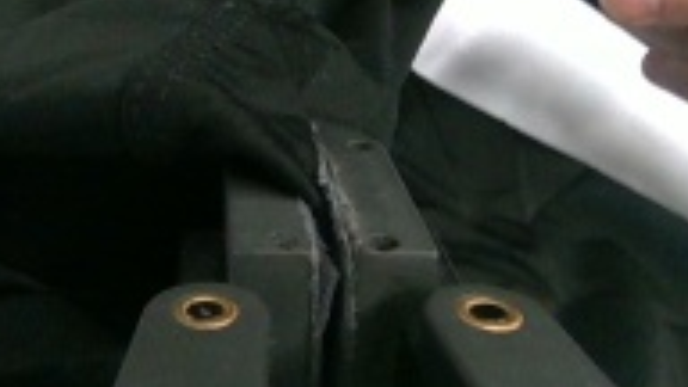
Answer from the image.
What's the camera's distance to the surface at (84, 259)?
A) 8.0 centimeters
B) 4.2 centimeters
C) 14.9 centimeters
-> C)
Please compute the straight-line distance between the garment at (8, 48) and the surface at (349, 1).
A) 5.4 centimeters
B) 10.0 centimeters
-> B)
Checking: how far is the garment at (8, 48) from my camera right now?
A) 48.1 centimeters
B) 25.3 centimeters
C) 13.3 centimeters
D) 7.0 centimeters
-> C)
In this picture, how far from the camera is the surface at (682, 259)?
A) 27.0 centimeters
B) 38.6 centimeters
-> A)
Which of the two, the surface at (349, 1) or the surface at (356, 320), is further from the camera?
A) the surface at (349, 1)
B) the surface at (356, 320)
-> A)
